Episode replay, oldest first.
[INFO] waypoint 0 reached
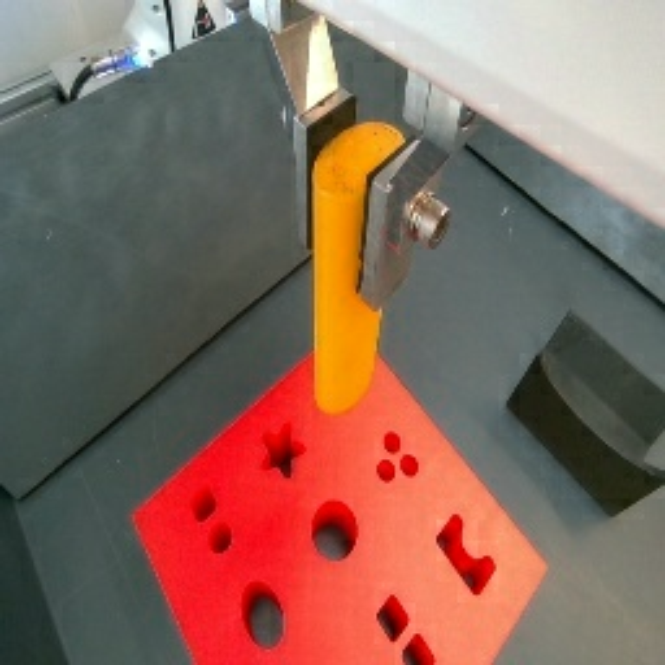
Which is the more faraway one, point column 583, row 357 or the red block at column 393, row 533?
point column 583, row 357
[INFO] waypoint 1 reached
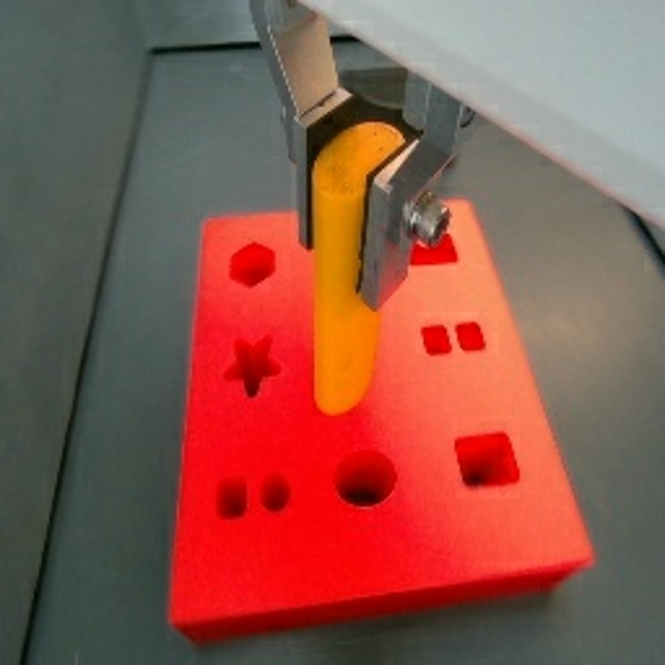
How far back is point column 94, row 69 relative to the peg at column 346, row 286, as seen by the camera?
31.9 centimetres
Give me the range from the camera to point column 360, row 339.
16.4 centimetres
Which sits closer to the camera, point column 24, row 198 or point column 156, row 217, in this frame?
point column 24, row 198
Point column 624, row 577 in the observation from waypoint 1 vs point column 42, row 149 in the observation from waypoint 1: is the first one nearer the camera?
yes
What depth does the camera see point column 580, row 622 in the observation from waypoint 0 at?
34.1 centimetres
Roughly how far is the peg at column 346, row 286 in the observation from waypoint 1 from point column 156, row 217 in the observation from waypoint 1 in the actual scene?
33.8 centimetres
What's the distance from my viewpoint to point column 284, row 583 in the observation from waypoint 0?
30.1 centimetres
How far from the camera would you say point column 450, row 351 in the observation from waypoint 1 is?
28.4 centimetres
